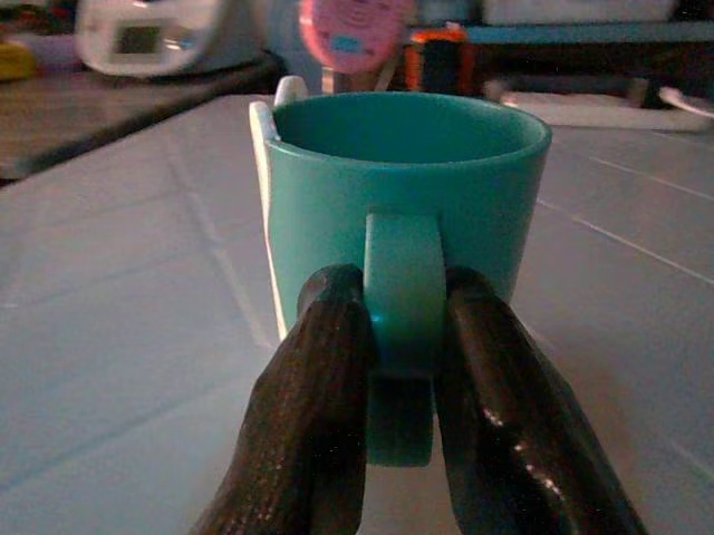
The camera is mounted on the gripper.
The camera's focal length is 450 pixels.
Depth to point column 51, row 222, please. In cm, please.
31.3
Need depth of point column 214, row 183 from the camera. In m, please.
0.365
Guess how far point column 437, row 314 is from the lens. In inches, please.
3.0
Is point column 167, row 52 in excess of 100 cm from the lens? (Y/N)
N.
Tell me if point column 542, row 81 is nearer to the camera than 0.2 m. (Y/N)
N.
